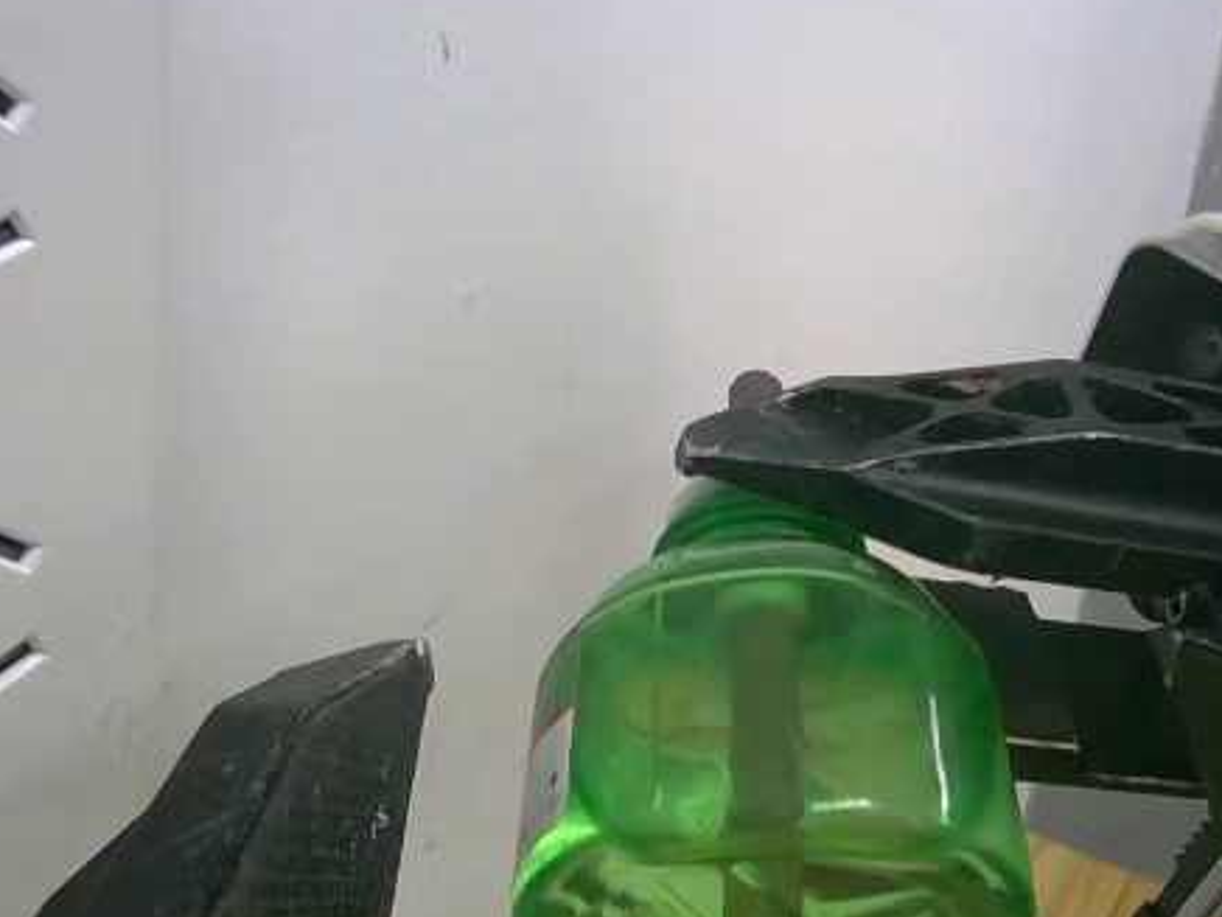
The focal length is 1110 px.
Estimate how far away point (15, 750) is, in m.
0.147
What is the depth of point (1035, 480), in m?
0.106
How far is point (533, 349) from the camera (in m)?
0.232
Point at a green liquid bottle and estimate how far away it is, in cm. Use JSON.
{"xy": [774, 842], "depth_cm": 8.8}
